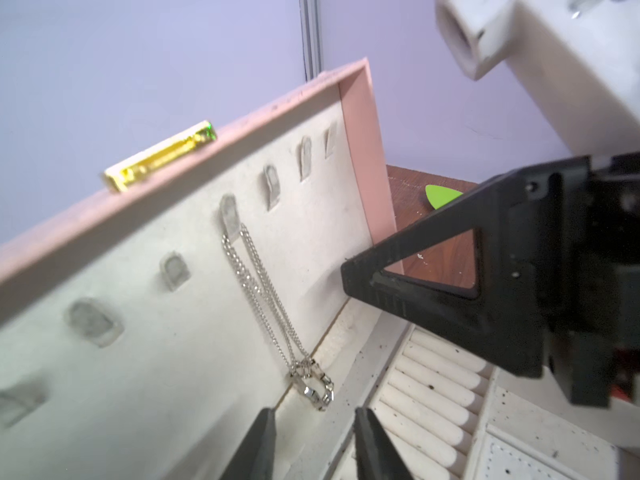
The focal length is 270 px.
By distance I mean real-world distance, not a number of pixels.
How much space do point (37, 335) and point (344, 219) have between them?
0.147 m

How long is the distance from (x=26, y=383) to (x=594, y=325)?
0.159 metres

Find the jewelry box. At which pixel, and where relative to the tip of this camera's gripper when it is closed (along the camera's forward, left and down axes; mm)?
[363,145], offset (79, -29, -110)

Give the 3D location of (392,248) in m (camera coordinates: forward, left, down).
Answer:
(0.132, -0.035, 0.004)

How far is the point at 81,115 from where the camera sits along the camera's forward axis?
353 mm

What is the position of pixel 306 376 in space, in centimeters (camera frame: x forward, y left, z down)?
(15.2, 0.8, 7.5)

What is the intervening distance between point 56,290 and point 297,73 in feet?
2.187

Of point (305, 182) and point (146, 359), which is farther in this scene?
point (305, 182)

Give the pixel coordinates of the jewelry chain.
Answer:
(260, 291)

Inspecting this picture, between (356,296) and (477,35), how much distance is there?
0.371 ft

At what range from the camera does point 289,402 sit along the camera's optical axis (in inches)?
5.94

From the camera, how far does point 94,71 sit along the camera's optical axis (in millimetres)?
351

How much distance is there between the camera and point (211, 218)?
10.1cm

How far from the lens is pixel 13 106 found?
305 mm

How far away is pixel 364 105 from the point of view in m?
0.158

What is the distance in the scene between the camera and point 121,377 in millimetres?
80

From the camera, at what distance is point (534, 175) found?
0.297 feet

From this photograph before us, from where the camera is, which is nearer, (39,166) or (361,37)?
(39,166)

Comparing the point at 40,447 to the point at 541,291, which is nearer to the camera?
the point at 40,447
